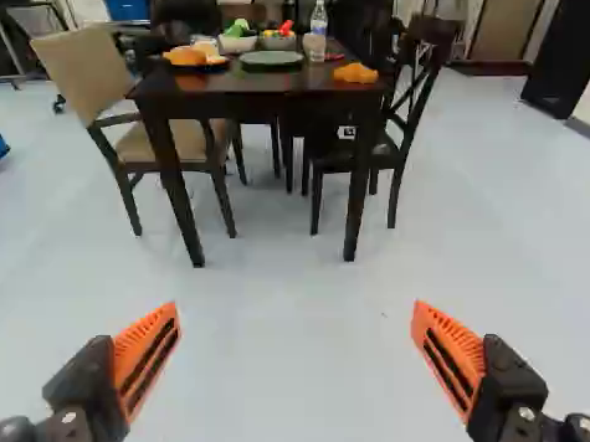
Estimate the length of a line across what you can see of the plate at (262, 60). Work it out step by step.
True size ≈ 22.8 cm
Endpoints: (240, 60), (302, 60)
Size in pixels = 302 − 240 = 62 px
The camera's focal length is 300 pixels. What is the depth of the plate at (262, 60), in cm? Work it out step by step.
Depth = focal length × true size ÷ size in pixels = 300 × 22.8 ÷ 62 = 110.3 cm
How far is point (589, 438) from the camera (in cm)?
9.5
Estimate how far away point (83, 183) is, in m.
1.84
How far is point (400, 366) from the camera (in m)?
0.97
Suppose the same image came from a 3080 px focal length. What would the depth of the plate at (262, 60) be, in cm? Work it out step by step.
Depth = focal length × true size ÷ size in pixels = 3080 × 22.8 ÷ 62 = 1132.6 cm
